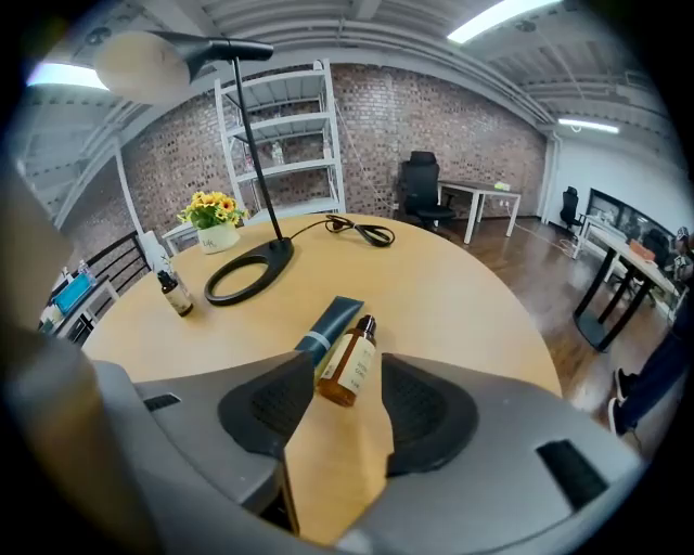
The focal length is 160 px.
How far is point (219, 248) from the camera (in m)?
0.417
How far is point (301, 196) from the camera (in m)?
2.016
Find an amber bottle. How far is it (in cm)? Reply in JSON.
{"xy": [350, 362], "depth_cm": 11.3}
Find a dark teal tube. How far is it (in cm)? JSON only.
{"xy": [329, 324], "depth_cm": 15.8}
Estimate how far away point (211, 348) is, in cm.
15.7
